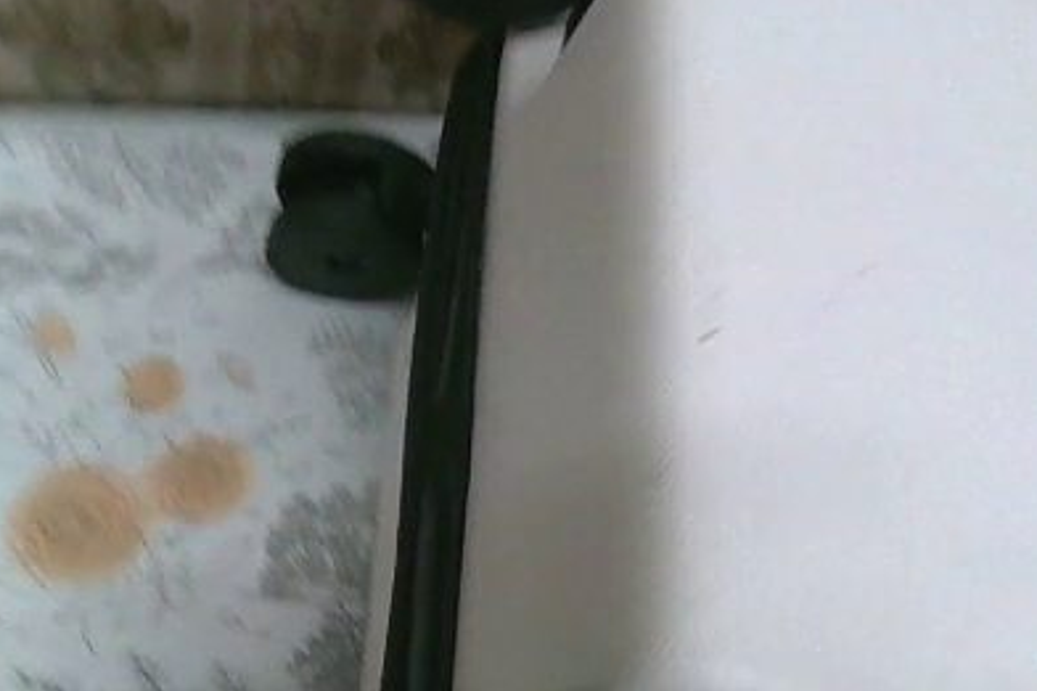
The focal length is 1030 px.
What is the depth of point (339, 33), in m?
0.415
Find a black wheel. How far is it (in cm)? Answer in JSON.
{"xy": [345, 239], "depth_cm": 36.9}
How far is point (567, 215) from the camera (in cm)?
20.9
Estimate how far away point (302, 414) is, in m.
0.378
